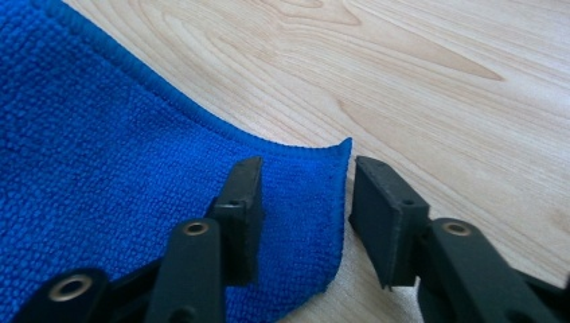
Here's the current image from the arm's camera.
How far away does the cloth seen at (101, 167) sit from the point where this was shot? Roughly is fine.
10 cm
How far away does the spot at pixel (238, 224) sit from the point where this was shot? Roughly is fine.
7 cm
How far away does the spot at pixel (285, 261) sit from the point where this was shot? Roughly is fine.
9 cm
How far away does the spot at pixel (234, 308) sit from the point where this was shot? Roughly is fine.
8 cm
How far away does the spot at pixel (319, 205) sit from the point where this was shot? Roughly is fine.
9 cm
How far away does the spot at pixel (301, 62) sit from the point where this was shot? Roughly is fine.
14 cm
